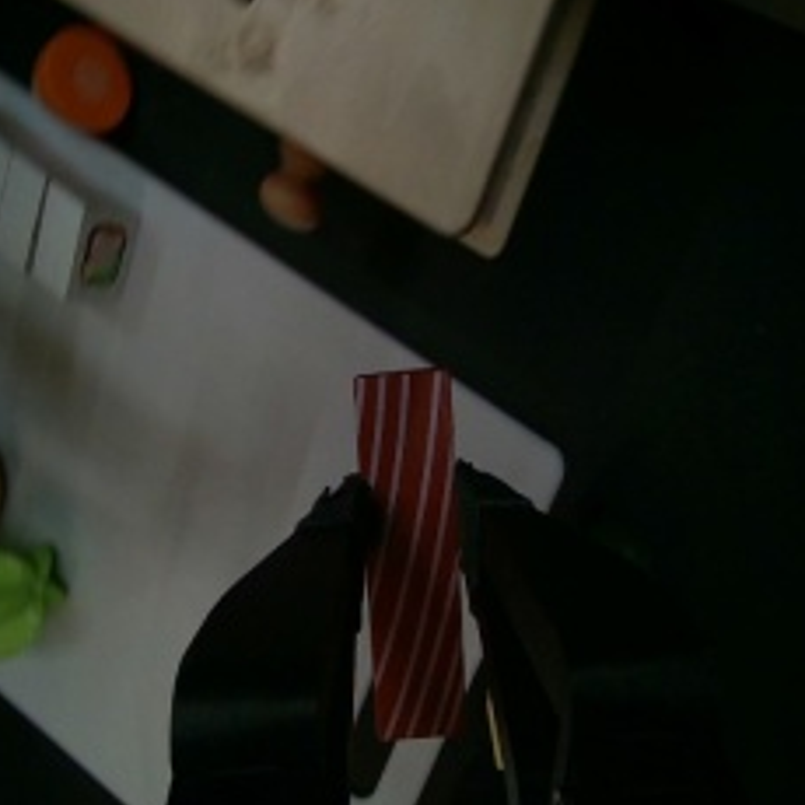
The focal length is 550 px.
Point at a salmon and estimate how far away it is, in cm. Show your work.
Location: (411, 635)
Endpoints: (376, 556), (456, 552)
Size in the image = sqrt((456 - 376)^2 + (556 - 552)^2) = 80 px
Actual size: about 1.9 cm
Depth = focal length * actual size / size in the image = 550 * 1.9 / 80 = 13.1 cm
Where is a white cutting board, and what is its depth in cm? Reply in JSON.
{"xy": [183, 372], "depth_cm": 27.2}
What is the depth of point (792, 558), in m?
0.209
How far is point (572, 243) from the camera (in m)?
0.216
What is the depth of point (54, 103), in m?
0.250
